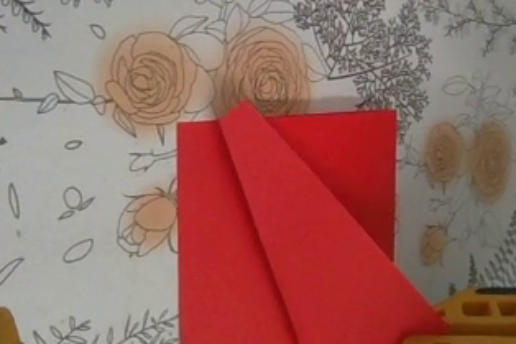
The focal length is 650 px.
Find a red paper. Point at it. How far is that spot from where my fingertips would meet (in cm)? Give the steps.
Where the fingertips would meet: at (330, 335), depth ≈ 9.3 cm
Red paper: at (299, 311), depth ≈ 20.9 cm
Forward = object depth - fingertip depth = 20.9 - 9.3 = 11.6 cm
Right of the fingertips ≈ -0.7 cm
Down from the fingertips ≈ 3.5 cm
Total distance = sqrt(forward^2 + right^2 + down^2) = sqrt(11.6^2 + (-0.7)^2 + 3.5^2) = 12.1 cm
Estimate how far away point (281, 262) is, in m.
0.203
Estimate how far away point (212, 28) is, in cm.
19.5
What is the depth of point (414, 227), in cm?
26.9
